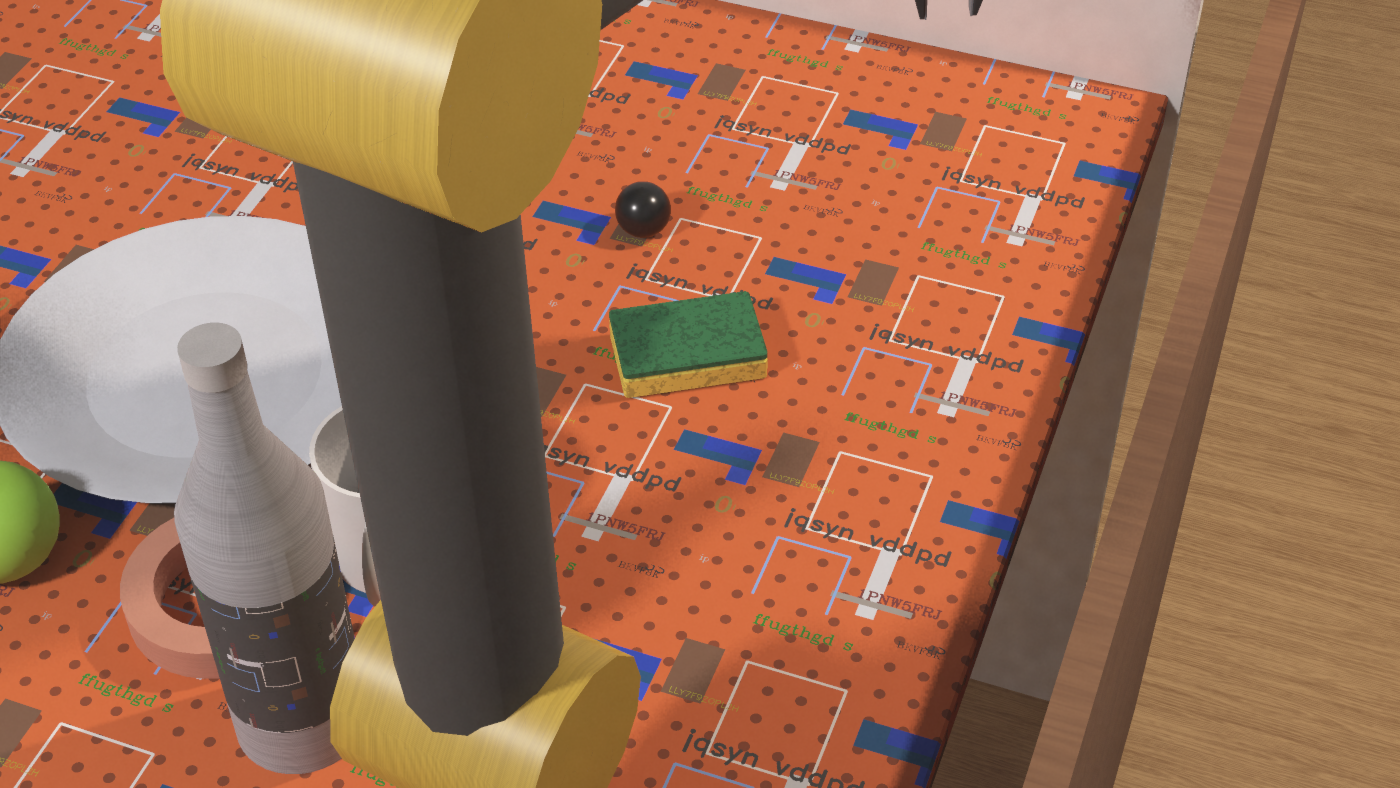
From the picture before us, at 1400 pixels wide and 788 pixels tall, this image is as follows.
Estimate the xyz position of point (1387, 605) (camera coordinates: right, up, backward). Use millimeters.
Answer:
(740, -228, -2237)

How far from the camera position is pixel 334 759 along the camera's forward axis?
1.171 m

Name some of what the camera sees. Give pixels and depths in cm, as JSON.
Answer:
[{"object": "plate", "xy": [122, 362], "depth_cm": 139.2}, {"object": "ball", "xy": [642, 209], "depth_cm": 145.2}]

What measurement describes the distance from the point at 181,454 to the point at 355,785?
11.21 inches

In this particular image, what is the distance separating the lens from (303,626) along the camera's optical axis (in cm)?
108.3

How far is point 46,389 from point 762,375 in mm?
470

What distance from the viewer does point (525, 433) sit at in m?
0.827

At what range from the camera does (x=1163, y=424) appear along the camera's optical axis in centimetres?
112.6

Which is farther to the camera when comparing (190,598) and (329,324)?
(190,598)

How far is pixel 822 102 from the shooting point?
1.587 metres

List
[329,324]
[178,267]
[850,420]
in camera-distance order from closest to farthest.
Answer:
[329,324] < [850,420] < [178,267]

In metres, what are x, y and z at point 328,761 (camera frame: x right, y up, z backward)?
(-0.209, -0.206, -1.169)

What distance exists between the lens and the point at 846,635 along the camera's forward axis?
1233mm

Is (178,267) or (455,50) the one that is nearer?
(455,50)

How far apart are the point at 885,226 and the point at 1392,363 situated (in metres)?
1.226

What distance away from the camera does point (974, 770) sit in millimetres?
2096

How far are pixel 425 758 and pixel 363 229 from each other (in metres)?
0.321

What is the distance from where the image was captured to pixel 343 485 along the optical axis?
1278 mm
